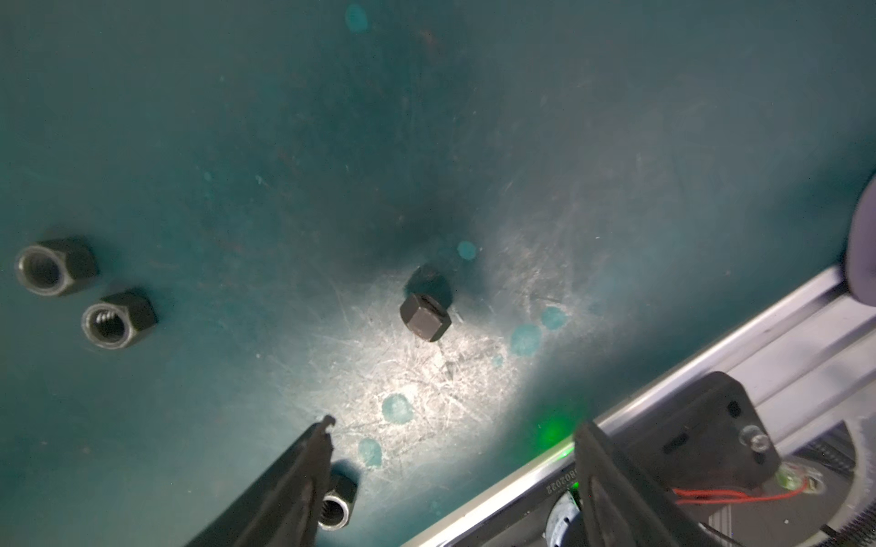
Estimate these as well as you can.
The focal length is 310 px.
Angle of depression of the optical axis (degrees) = 77 degrees
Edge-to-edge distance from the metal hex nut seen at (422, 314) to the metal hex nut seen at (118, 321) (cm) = 11.7 centimeters
